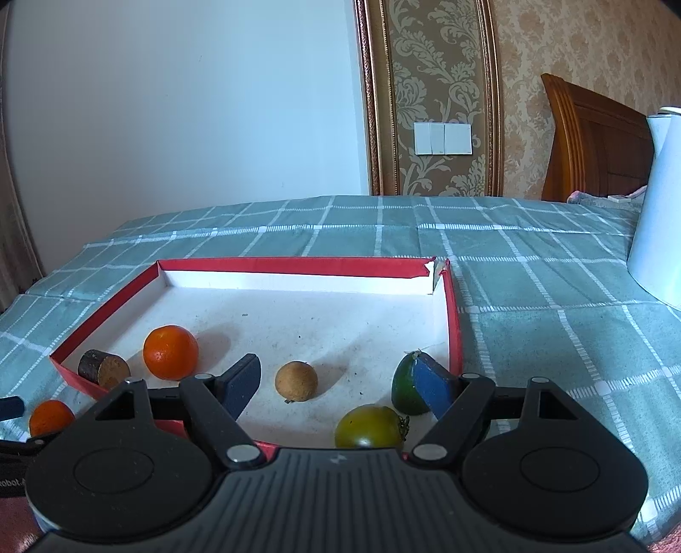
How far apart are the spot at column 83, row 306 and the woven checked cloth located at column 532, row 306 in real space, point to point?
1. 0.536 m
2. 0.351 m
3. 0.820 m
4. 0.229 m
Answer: 1
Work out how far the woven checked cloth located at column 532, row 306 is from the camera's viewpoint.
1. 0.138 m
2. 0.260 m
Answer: 2
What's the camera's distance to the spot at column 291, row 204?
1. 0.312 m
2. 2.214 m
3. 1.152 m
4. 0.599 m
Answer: 4
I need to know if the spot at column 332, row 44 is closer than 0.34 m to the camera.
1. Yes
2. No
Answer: 2
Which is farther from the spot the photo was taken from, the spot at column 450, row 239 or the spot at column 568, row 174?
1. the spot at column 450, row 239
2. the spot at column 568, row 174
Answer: 2
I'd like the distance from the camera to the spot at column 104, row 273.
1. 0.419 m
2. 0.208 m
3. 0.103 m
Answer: 1
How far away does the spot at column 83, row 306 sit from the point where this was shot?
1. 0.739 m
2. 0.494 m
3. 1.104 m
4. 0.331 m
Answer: 4
